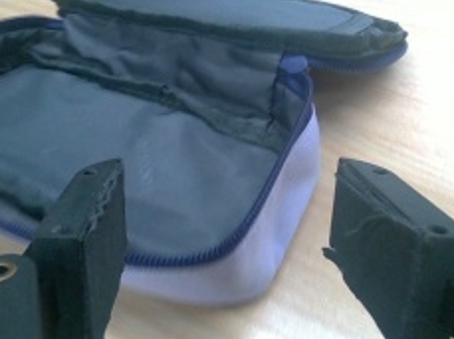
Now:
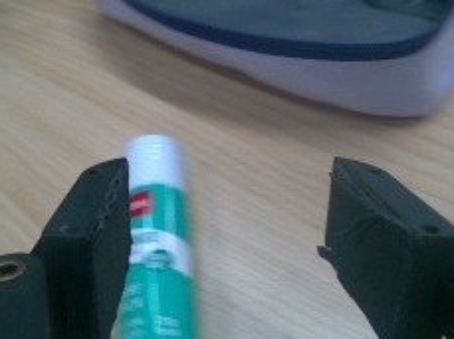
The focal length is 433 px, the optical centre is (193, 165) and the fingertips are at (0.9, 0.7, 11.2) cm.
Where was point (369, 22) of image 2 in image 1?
[209, 157]
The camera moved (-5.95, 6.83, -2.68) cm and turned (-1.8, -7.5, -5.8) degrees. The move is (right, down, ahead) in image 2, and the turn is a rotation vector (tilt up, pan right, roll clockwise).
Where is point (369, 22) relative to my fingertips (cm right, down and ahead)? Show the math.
In image 1: (209, 157)
Lens distortion: small
With the camera's turn undone = (209, 157) rotated by (1.8, 7.5, 5.8) degrees = (268, 148)
Shift in y = 148 − 22 = 126 px
Pixels from centre = 148 − 165 = -17 px
Depth = (focal length × move down − pixels from centre × move ahead) ÷ shift = (433 × 6.83 − (-17) × (-2.68)) ÷ 126 = (2957.39 − 45.56) ÷ 126 = 2911.83 ÷ 126 = 23.1 cm
Right of the camera = (x − centre x) × depth ÷ focal length = (369 − 193) × 23.1 ÷ 433 = 9.4 cm
Down from the camera = (y − centre y) × depth ÷ focal length = (22 − 165) × 23.1 ÷ 433 = -7.6 cm
From the fingertips = (right, down, depth) − fingertips = (9.4, -7.6, 23.1) − (0.9, 0.7, 11.2) = (8.5, -8.3, 11.9) cm
Between the fingers? no
